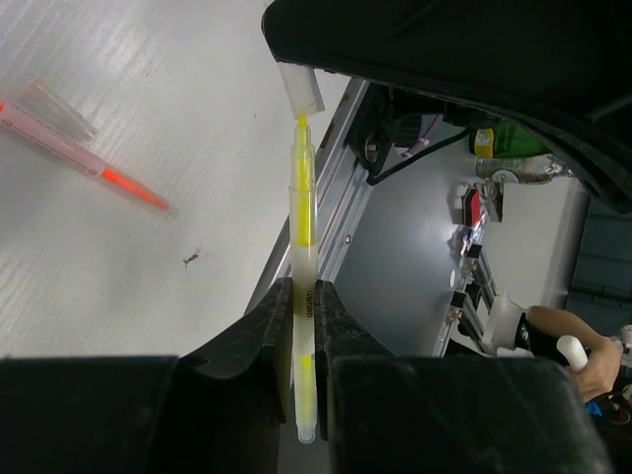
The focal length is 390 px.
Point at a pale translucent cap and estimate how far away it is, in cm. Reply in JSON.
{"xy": [44, 104], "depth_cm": 18.1}
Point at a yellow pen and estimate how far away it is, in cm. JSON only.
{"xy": [303, 246], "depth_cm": 13.4}
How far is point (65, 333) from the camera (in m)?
0.206
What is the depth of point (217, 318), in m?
0.292
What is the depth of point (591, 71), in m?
0.085
